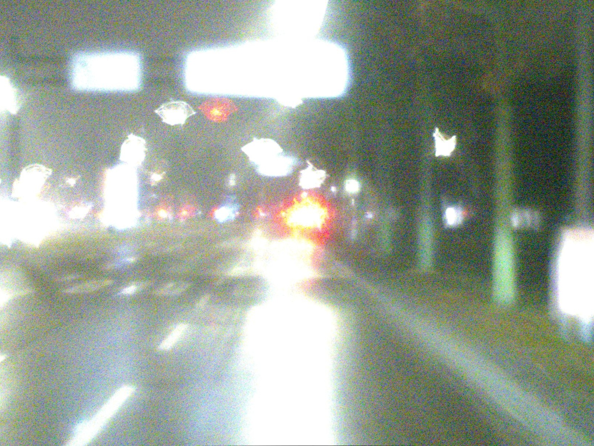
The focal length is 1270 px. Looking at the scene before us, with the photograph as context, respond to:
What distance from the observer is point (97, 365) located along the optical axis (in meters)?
43.0

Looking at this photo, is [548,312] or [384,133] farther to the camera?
[384,133]

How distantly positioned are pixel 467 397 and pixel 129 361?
33.2m

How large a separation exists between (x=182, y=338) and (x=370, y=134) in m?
34.6

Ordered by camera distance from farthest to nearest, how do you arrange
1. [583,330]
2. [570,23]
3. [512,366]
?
[570,23] → [583,330] → [512,366]

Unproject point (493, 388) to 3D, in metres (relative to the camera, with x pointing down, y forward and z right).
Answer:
(1.41, 10.87, 1.68)

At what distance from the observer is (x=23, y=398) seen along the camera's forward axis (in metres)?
9.96

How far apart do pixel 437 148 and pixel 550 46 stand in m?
9.52

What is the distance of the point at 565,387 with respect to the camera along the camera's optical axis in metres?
9.92

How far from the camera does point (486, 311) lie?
17908 mm

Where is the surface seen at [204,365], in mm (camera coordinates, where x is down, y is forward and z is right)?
(4769, 43010, -3130)

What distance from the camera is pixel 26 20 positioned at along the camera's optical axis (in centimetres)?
4161

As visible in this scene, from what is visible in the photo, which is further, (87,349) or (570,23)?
(87,349)

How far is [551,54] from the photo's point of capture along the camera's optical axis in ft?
59.1

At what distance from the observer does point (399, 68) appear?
37.7 metres

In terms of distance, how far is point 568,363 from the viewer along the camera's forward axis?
11.6m

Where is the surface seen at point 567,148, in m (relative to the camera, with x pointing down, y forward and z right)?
(-3.25, 55.68, 11.87)

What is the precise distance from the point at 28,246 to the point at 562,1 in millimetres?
26180

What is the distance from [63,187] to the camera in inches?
1689

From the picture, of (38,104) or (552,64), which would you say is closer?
(552,64)

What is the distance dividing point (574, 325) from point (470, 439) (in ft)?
27.3

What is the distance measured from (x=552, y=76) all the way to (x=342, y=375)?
26.0 meters

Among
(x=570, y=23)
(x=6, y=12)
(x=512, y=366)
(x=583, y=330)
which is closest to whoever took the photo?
(x=512, y=366)
